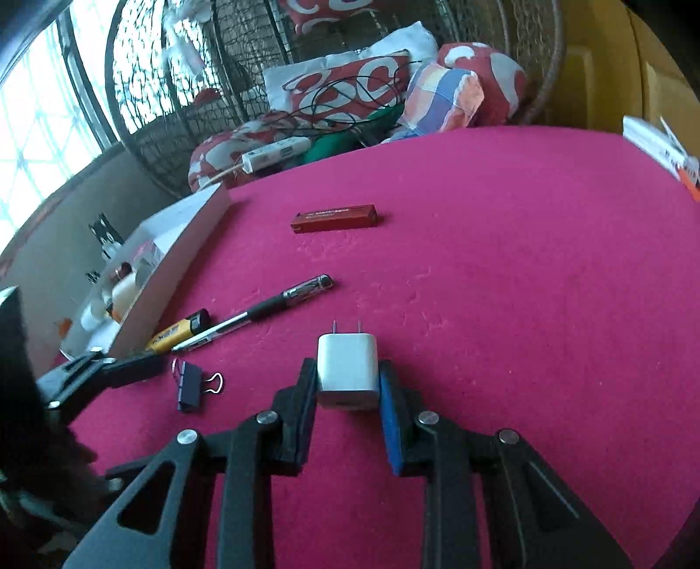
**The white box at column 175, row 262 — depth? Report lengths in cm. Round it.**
26

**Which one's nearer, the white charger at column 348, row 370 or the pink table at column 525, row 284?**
white charger

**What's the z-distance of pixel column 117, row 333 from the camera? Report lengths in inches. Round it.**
7

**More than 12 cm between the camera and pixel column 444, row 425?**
no

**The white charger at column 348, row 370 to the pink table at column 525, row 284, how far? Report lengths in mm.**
111

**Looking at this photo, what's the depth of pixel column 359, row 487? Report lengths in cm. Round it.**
10

